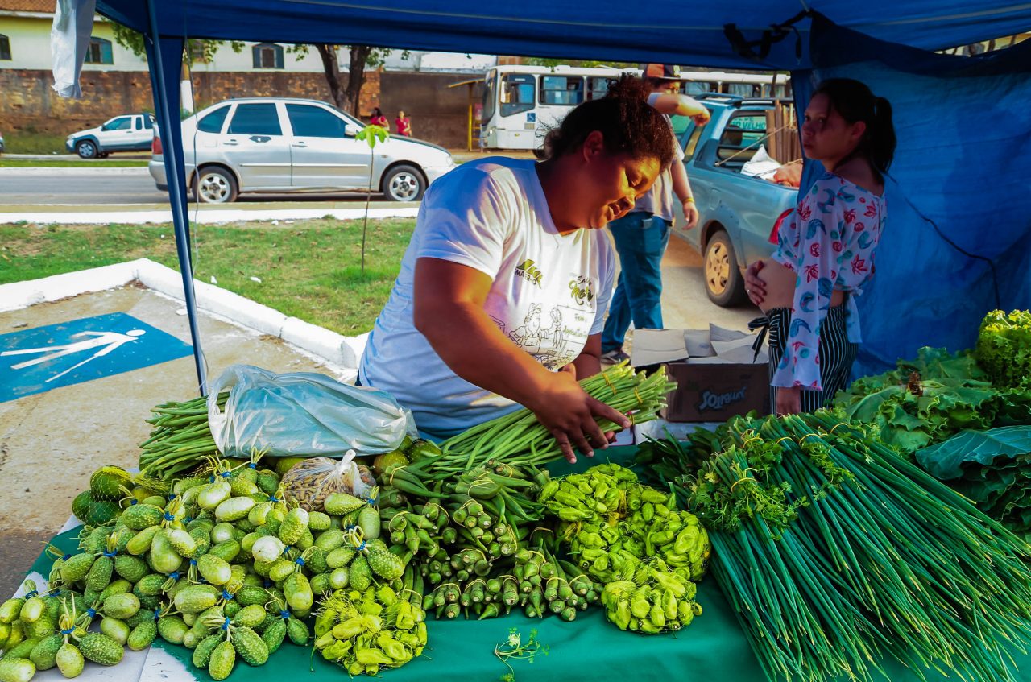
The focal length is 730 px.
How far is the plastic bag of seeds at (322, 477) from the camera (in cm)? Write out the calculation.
Edge pixels: (282, 494), (371, 472)
Actual size ≈ 21.3 cm
Apparent size = √((371 − 282)² + (494 − 472)²) = 92 px
Distance from the camera = focal length × actual size ÷ apparent size = 730 × 21.3 ÷ 92 = 169.0 cm
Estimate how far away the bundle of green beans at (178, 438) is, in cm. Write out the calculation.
Edge pixels: (168, 401), (168, 480)
Actual size ≈ 20.6 cm
Apparent size = 480 − 401 = 79 px
Distance from the camera = focal length × actual size ÷ apparent size = 730 × 20.6 ÷ 79 = 190.4 cm
